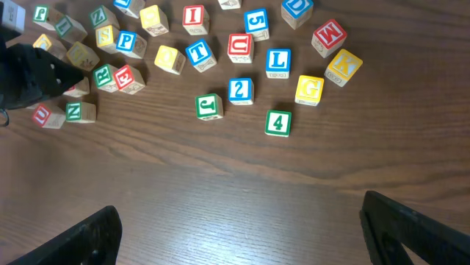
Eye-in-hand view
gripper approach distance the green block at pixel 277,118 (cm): 21
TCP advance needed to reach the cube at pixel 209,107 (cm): 23
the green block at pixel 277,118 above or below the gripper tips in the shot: above
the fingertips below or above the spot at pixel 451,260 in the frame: above
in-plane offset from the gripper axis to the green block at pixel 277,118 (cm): right: 6, down: 4
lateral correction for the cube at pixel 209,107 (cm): left: 3
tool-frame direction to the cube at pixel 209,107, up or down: down
